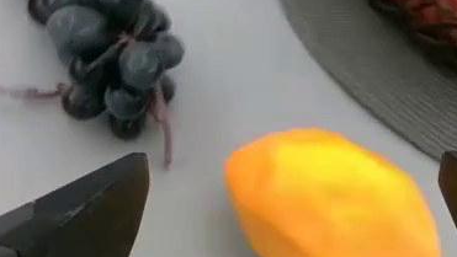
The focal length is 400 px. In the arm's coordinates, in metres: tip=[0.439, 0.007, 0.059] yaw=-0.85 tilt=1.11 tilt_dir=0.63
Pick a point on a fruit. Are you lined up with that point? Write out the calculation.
Fruit: pixel (335, 219)
Spot straight below the gripper: (275, 202)
Gap right in the image ≈ 0.018 m
Gap up in the image ≈ -0.005 m
Image right, in the arm's axes = (cos(yaw), sin(yaw)) = (cos(-0.85), sin(-0.85)) = (0.660, -0.751)
Image up, in the arm's axes = (-sin(yaw), cos(yaw)) = (0.751, 0.660)
Move = gap right · image right + gap up · image up = 0.018 · (0.660, -0.751) + (-0.005) · (0.751, 0.660) = (0.008, -0.017) m
Goal = tip + move = (0.439, 0.007) + (0.008, -0.017) = (0.447, -0.010) m
Length of the move = √(0.008² + (-0.017)²) = 0.019 m
Lined up (within 0.02 m)? 0.019 < 0.02, so yes
